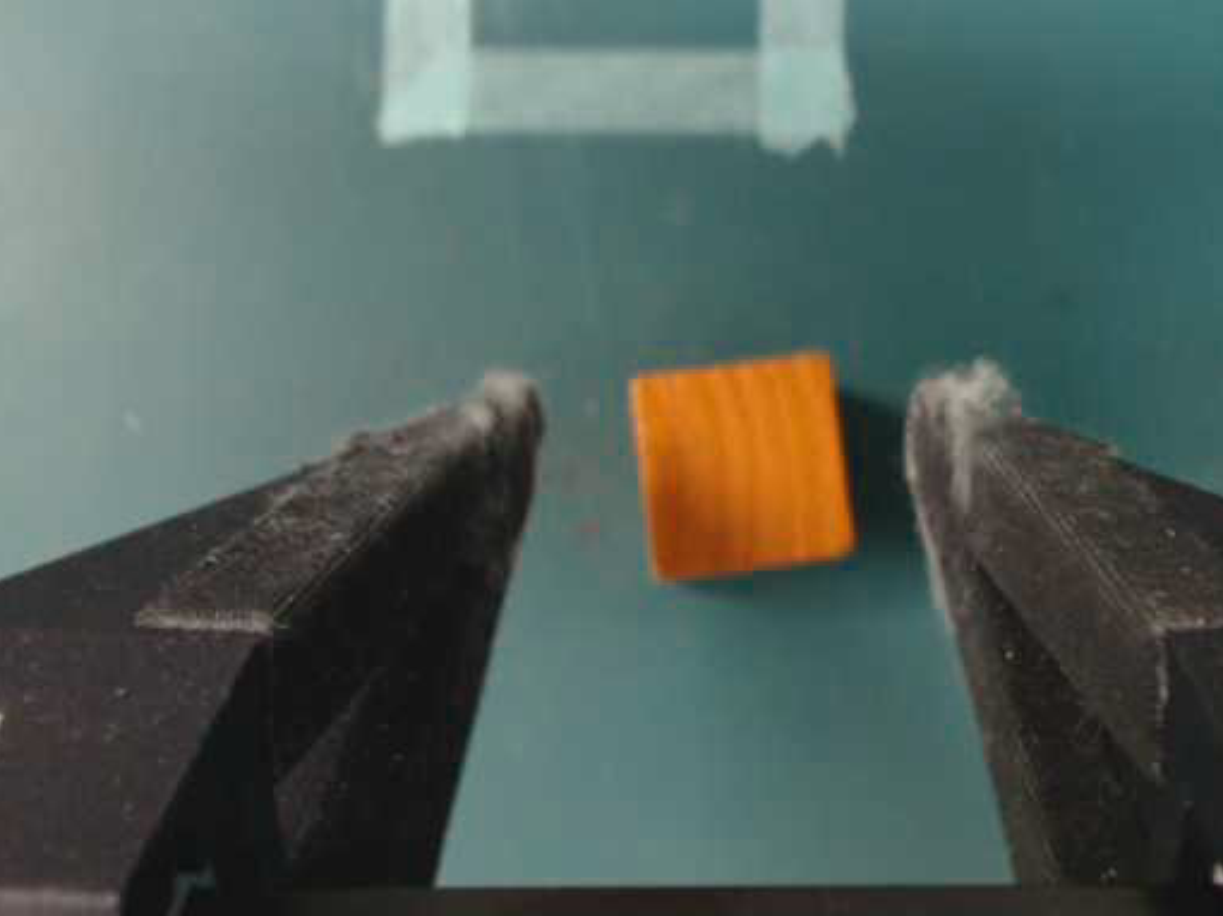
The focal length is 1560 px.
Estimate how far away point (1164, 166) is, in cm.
23.0
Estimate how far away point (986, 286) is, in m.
0.226
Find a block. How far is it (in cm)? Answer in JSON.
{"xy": [742, 466], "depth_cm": 18.5}
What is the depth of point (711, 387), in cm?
18.8
